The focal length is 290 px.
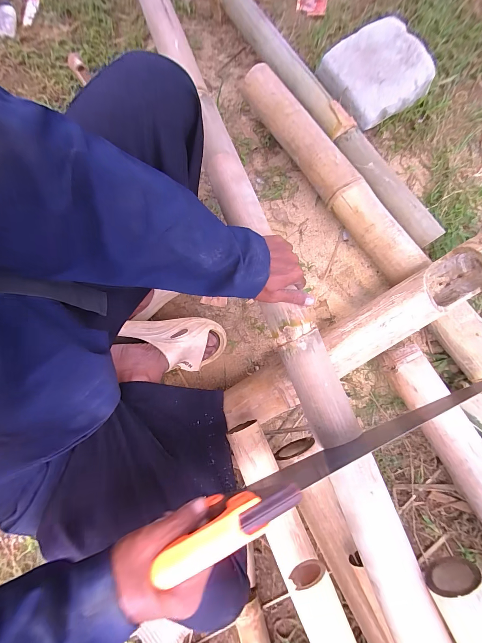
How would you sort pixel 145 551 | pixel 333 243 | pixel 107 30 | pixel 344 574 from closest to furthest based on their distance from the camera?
pixel 145 551, pixel 344 574, pixel 333 243, pixel 107 30

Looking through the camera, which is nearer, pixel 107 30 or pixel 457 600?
pixel 457 600

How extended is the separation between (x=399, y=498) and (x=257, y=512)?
479mm

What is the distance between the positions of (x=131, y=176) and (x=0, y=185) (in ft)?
0.395

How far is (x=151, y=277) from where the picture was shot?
361 mm

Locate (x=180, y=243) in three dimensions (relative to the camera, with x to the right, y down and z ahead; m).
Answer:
(-0.070, -0.090, 0.332)

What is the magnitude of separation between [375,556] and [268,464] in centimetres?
16.5

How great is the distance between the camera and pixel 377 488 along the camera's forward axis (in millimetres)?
368

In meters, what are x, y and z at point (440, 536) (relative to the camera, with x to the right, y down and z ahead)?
(0.389, 0.418, 0.563)

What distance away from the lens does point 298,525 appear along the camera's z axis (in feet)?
1.387

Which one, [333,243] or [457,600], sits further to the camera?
[333,243]

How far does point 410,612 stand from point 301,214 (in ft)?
2.294

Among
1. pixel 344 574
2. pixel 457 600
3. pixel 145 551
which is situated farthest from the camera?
pixel 344 574

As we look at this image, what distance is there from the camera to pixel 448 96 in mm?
689

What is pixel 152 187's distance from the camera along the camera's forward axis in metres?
0.305

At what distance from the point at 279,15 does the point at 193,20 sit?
9.53 inches

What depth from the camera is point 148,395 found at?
0.501 metres

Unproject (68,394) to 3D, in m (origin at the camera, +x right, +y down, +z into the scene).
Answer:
(-0.166, 0.070, 0.277)

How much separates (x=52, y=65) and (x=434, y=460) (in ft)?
4.738

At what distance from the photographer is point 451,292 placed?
0.542 metres

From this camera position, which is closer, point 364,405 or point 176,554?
point 176,554

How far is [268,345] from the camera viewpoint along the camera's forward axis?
0.646m

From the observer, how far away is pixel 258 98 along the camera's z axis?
650 mm
